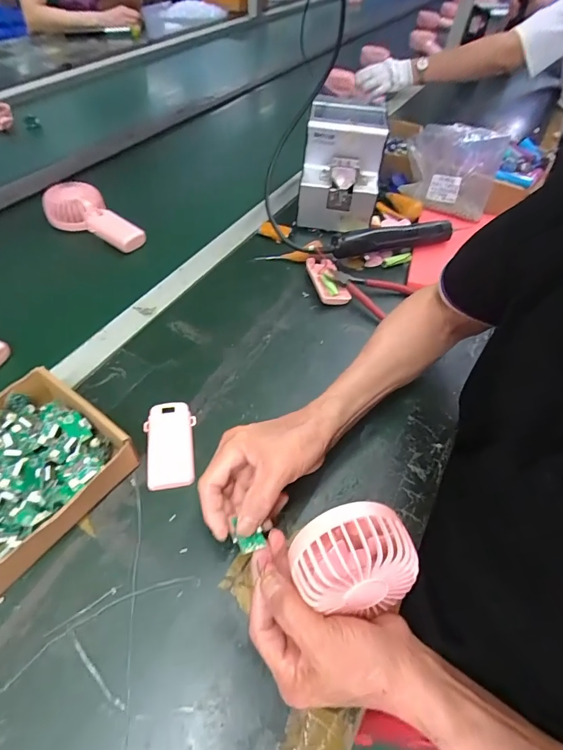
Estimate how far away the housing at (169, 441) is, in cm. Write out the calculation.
Edges: (168, 402), (174, 488)
Real size ≈ 9.1 cm
Apparent size = √((174 - 168)² + (488 - 402)²) = 86 px
Focal length ≈ 400 px
Distance = focal length · real size / apparent size = 400 · 9.1 / 86 = 42.3 cm
